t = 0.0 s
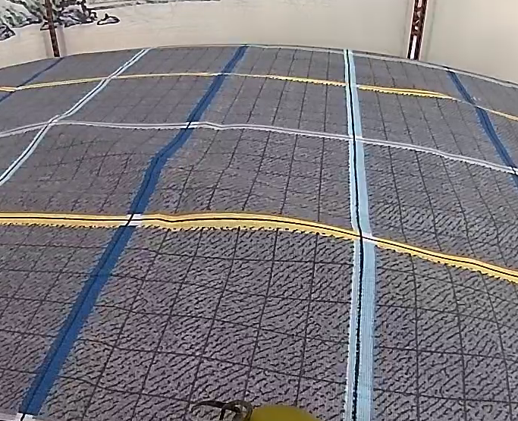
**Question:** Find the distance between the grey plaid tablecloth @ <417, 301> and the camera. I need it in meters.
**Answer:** around 0.167 m

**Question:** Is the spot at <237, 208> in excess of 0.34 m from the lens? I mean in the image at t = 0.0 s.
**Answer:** no

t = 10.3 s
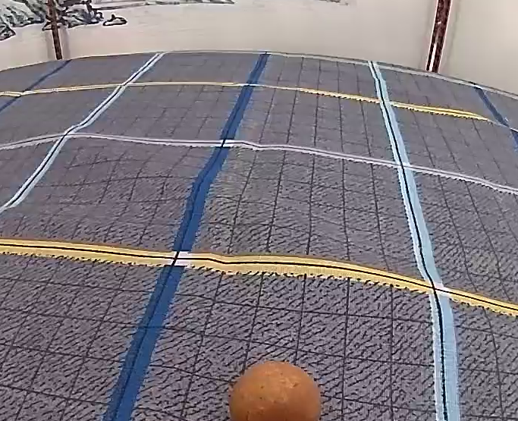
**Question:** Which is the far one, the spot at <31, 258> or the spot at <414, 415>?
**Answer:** the spot at <31, 258>

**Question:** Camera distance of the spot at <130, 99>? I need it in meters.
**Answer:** around 0.344 m

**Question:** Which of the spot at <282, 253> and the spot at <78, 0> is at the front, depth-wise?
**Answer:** the spot at <282, 253>

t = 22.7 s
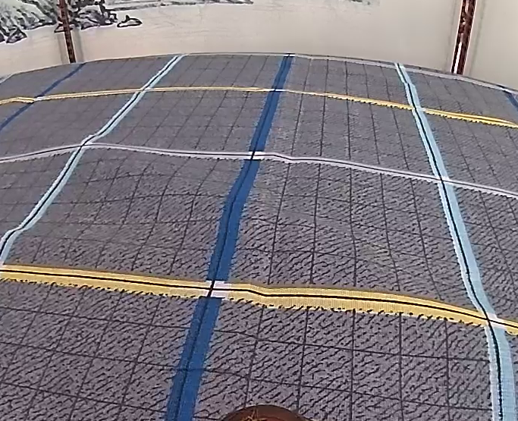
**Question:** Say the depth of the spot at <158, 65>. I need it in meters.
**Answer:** around 0.419 m

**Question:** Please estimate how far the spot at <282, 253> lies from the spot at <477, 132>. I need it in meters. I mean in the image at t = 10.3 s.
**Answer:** around 0.218 m

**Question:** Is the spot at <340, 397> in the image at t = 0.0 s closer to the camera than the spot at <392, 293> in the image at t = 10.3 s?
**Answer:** yes

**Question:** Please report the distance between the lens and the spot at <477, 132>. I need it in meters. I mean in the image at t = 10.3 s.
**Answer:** around 0.322 m

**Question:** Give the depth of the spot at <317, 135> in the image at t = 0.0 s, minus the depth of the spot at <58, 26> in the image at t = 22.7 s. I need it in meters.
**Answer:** -0.281 m

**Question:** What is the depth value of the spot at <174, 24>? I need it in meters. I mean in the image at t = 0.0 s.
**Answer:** around 0.587 m

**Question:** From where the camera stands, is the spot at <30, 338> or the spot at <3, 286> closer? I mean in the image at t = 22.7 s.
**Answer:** the spot at <30, 338>

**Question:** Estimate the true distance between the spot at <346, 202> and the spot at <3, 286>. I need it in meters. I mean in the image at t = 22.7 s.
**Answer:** around 0.160 m

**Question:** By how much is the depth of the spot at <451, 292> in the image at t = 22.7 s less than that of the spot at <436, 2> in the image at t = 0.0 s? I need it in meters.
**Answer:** 0.339 m

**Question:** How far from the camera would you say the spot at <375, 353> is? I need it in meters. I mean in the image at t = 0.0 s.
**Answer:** around 0.147 m

